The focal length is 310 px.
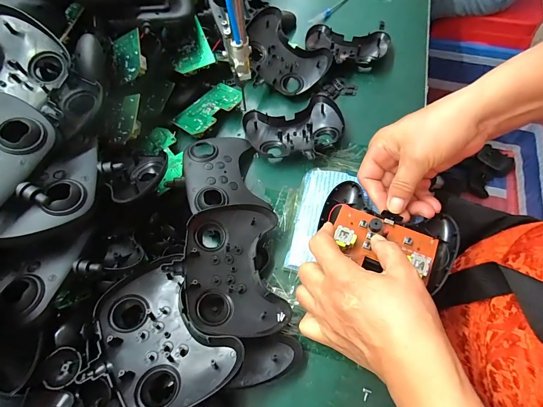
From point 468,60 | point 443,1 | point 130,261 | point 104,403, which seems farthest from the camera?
point 468,60

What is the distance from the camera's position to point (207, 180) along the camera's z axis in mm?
328

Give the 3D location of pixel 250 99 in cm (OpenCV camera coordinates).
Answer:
(-3.0, -14.9, 44.0)

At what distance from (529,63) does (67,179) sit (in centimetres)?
38.4

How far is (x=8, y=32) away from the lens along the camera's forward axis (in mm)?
283

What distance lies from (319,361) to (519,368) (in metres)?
0.16

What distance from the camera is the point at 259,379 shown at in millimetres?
259

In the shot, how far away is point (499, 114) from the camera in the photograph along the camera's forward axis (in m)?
0.25

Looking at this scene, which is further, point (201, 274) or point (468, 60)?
point (468, 60)

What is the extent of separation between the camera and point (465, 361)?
1.000 ft

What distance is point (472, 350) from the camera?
301mm

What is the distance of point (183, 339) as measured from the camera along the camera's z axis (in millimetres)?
256

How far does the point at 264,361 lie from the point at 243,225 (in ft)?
0.42

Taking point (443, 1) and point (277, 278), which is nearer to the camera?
point (277, 278)

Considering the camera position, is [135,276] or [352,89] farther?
[352,89]

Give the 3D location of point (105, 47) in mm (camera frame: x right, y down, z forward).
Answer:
(-186, -174, 344)

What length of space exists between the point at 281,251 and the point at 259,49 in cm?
29.3

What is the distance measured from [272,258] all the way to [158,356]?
13.4 cm

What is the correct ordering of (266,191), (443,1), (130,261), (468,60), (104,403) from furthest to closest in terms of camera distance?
(468,60), (443,1), (266,191), (130,261), (104,403)

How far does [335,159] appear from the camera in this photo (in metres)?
0.37

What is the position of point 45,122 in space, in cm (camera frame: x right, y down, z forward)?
(-18.7, -6.7, 25.6)

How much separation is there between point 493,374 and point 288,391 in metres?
0.17

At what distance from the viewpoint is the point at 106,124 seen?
13.99 inches
